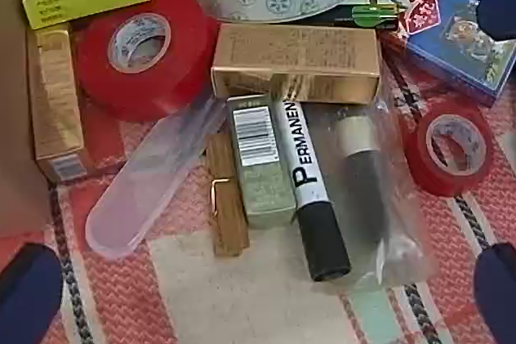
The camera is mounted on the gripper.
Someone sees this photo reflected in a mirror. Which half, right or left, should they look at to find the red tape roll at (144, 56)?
Right

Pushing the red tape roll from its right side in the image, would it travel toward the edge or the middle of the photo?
The edge

